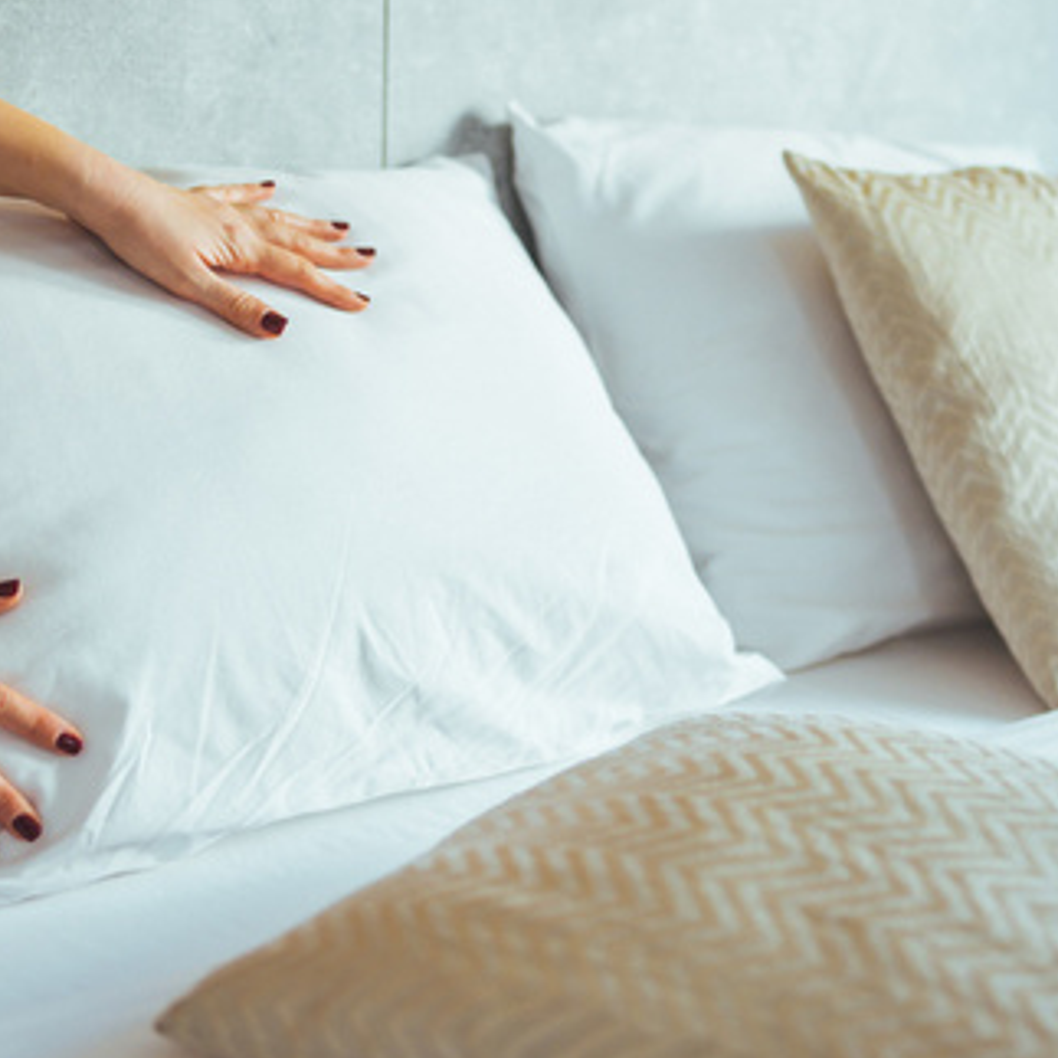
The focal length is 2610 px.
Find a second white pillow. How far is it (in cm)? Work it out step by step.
Location: (745, 371)
Endpoints: (620, 122), (876, 640)
Apparent size = sqrt((876 - 620)^2 + (640 - 122)^2) = 578 px
Physical size ≈ 40.2 cm
Depth = focal length * physical size / apparent size = 2610 * 40.2 / 578 = 181.5 cm
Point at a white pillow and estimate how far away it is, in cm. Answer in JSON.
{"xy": [194, 506], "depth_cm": 142.4}
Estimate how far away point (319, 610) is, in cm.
143.7
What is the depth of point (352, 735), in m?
1.45
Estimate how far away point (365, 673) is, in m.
1.45
